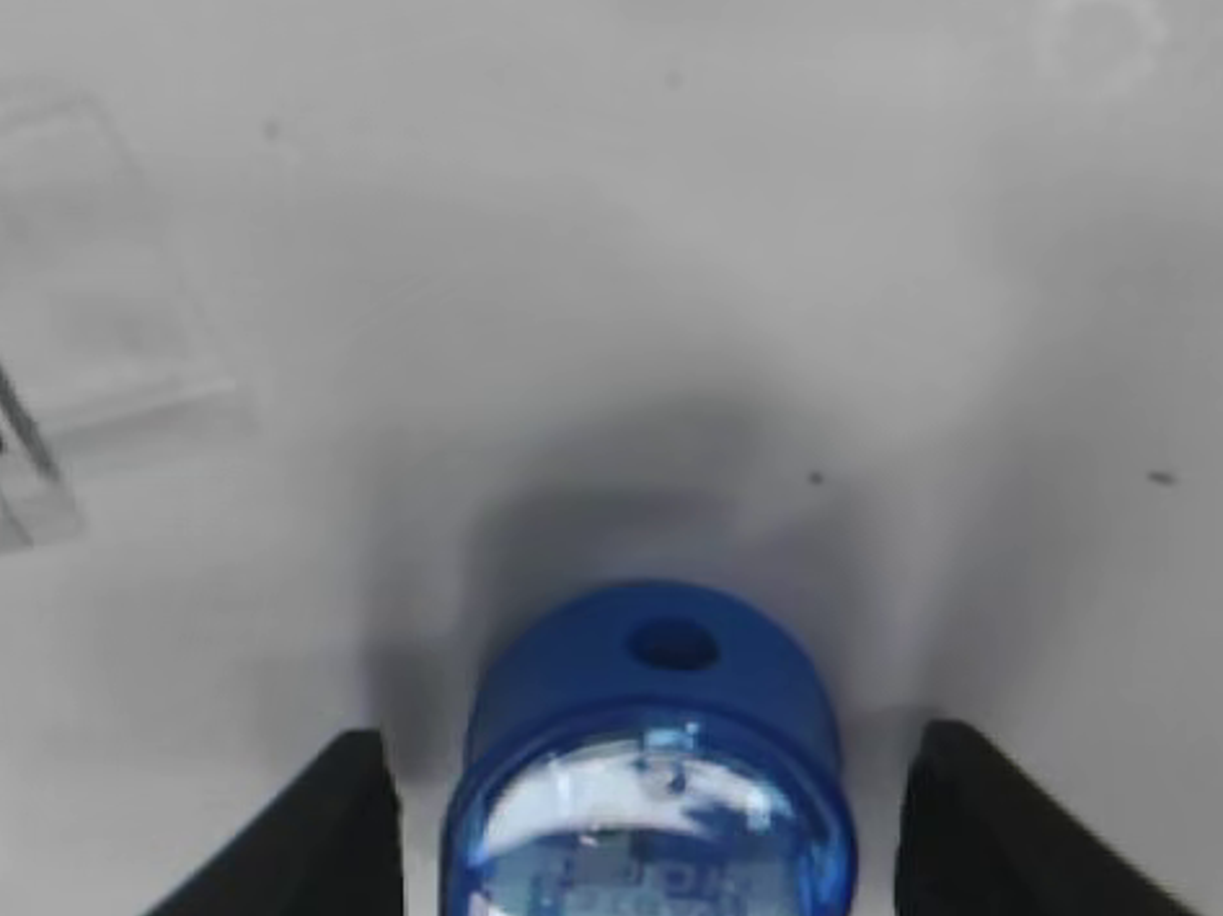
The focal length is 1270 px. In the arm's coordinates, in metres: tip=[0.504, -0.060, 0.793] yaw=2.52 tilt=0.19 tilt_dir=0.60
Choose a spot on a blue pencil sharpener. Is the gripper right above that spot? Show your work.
Blue pencil sharpener: at (650, 806)
Where the gripper would land: (642, 767)
Offset right in the picture: about 0.001 m
Offset up in the picture: about 0.008 m, after correcting for the viewing angle (in raw pixels, the point is below the landing spot)
Picture right, in the arm's axes = (cos(yaw), sin(yaw)) = (cos(2.52), sin(2.52)) = (-0.813, 0.582)
Picture up, in the arm's axes = (-sin(yaw), cos(yaw)) = (-0.582, -0.813)
Move = offset right * picture right + offset up * picture up = 0.001 * (-0.813, 0.582) + 0.008 * (-0.582, -0.813) = (-0.005, -0.006) m
New position = tip + move = (0.504, -0.060) + (-0.005, -0.006) = (0.499, -0.066) m
Length of the move = sqrt((-0.005)^2 + (-0.006)^2) = 0.008 m
Lined up (within 0.02 m)? 0.008 < 0.02, so yes
